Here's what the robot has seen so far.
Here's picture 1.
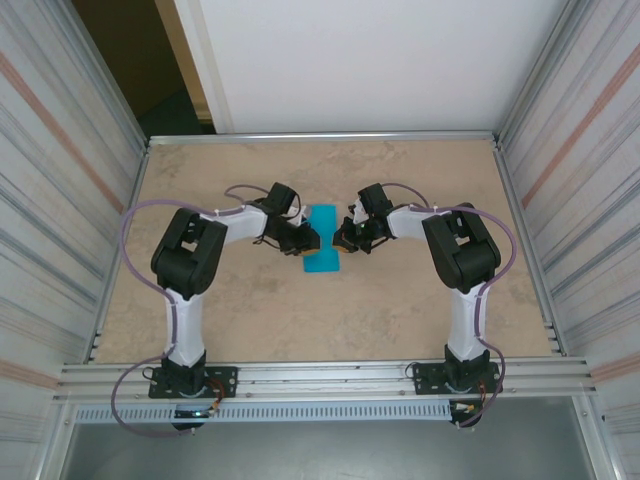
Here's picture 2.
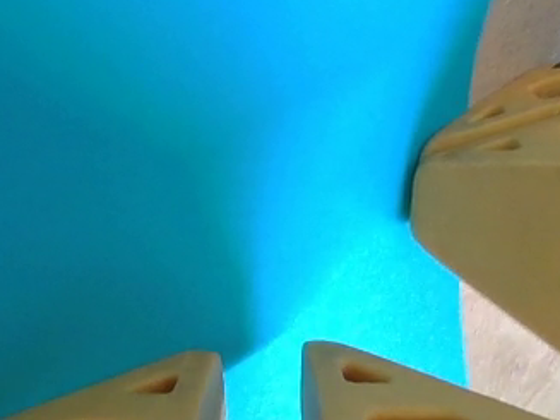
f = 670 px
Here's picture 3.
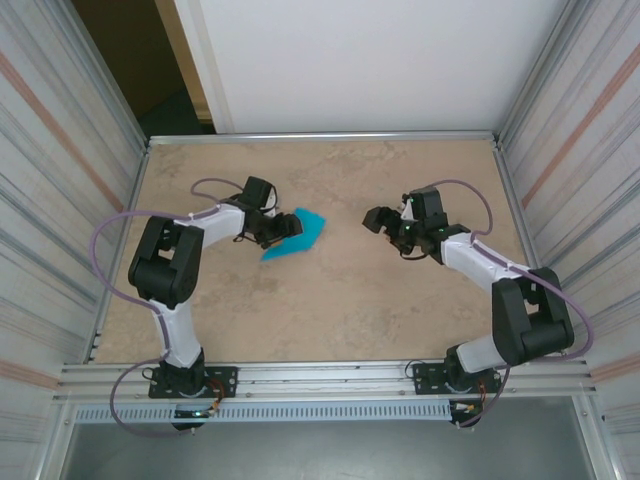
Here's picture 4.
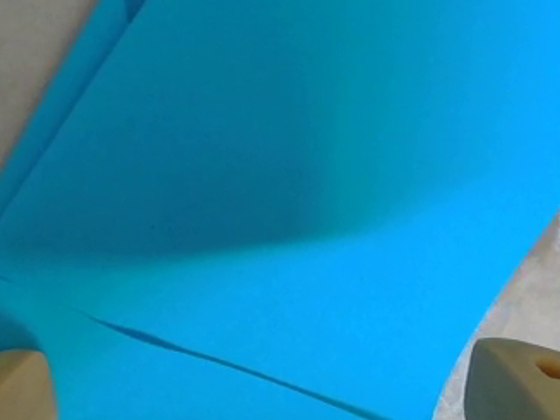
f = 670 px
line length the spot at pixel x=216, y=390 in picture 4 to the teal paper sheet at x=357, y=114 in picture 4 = 2in
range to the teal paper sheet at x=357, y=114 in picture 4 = 4in
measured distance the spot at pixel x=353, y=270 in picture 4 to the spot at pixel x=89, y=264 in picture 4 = 2in
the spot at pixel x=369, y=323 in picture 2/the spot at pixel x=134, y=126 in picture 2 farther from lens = the spot at pixel x=369, y=323 in picture 2
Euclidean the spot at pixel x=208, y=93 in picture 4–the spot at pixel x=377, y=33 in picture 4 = 1in
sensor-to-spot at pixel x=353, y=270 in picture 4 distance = 5in
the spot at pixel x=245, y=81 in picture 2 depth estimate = 3in
